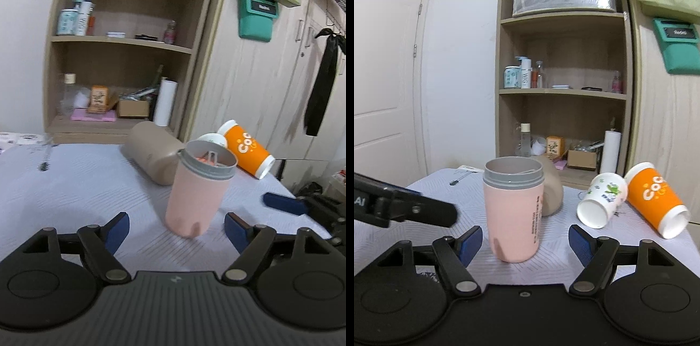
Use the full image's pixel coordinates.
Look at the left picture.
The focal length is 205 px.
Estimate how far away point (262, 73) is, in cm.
61.8
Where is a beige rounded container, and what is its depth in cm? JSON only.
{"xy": [153, 153], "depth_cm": 30.2}
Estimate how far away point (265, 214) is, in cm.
32.3
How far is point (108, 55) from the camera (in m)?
0.733
